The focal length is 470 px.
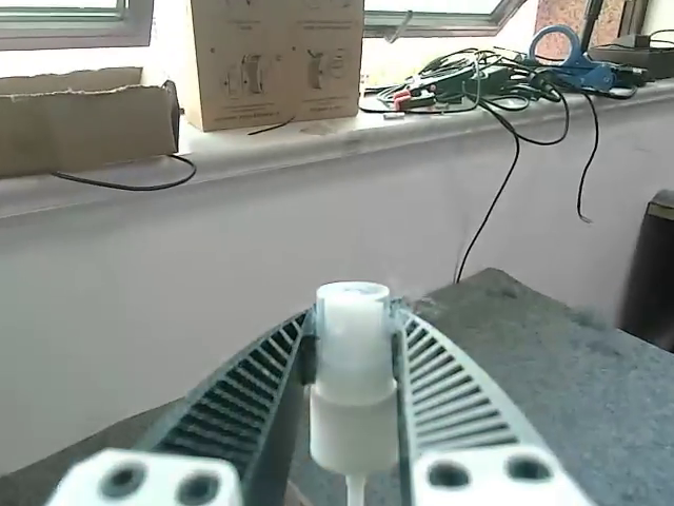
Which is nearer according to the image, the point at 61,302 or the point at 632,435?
the point at 61,302

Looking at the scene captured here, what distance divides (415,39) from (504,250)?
2.085ft

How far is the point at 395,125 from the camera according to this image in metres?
0.517

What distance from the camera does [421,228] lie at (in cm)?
63.6

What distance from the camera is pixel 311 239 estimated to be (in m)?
0.536

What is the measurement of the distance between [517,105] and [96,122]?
512mm

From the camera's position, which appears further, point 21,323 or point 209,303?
point 209,303

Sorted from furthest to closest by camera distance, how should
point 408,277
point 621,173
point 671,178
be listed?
point 671,178
point 621,173
point 408,277

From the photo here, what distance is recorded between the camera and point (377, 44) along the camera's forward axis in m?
1.080

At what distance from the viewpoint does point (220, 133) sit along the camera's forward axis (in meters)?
0.454

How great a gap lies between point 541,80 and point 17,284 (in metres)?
0.677

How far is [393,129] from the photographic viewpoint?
517mm

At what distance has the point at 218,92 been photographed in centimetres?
44.7

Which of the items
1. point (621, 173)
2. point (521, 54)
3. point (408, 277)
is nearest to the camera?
point (408, 277)

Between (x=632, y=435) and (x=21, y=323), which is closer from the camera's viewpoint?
(x=21, y=323)

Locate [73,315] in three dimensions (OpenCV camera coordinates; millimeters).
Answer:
(-228, 55, 414)

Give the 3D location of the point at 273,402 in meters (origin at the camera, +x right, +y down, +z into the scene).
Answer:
(-0.013, 0.031, 0.100)

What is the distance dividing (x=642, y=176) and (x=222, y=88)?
864 mm

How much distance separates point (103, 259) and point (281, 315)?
205mm

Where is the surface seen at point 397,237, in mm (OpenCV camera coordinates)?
(79, -19, 616)

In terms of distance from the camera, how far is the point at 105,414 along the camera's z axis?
0.462 m

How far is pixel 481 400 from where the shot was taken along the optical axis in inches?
3.68

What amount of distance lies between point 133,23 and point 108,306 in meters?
0.543
